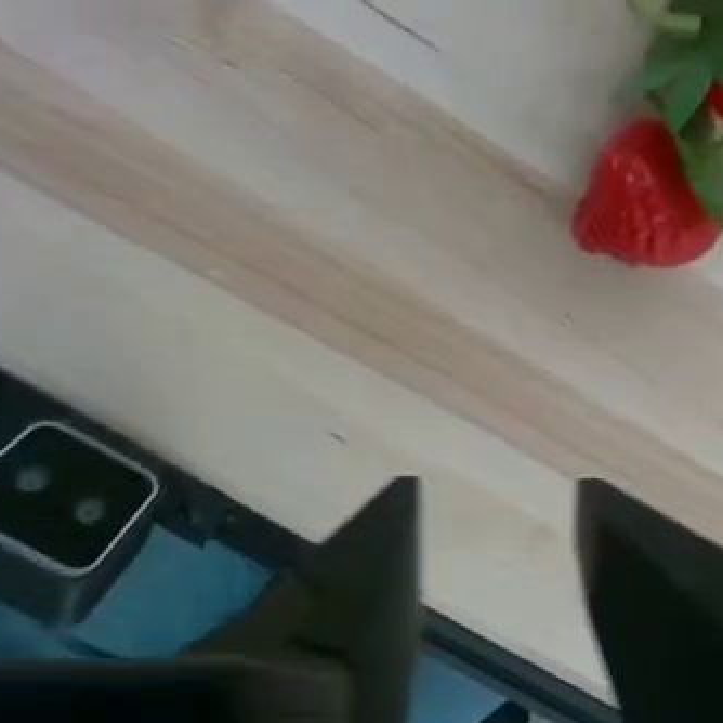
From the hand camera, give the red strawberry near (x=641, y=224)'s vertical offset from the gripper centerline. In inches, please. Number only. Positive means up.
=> +1.4
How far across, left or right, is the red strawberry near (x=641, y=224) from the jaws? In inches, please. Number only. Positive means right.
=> +1.2
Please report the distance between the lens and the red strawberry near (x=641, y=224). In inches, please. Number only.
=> 5.9
